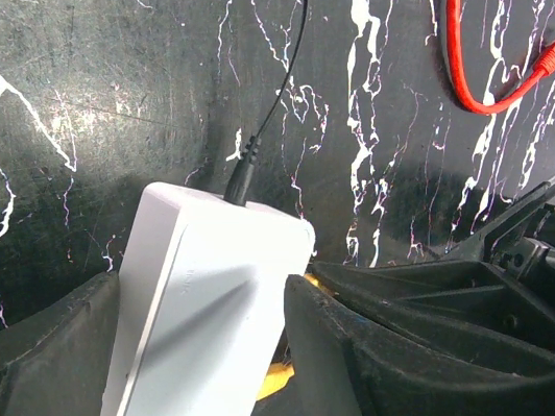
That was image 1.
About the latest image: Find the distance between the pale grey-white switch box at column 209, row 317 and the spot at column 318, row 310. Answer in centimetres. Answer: about 5 centimetres
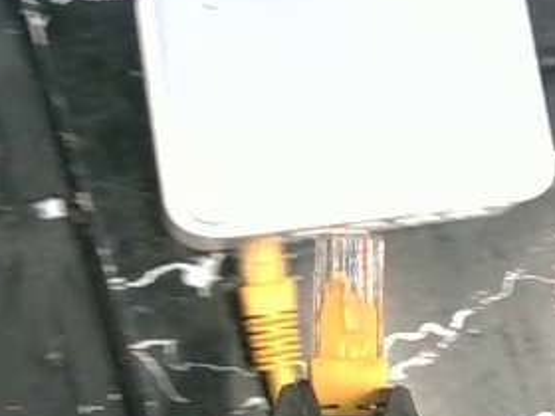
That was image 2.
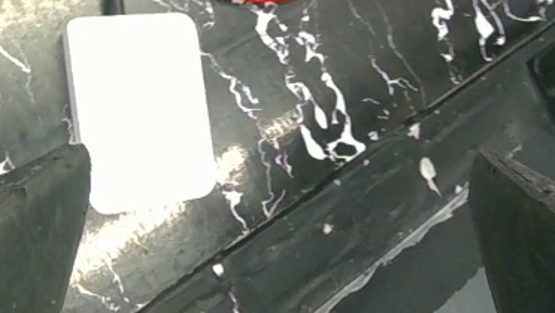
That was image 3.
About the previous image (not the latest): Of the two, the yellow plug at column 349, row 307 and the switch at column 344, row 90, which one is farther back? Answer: the switch
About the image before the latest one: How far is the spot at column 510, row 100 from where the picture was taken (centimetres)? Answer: about 23 centimetres
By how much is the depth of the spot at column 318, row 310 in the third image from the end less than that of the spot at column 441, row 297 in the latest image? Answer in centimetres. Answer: 35 centimetres
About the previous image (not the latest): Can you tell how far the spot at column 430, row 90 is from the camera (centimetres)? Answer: about 23 centimetres
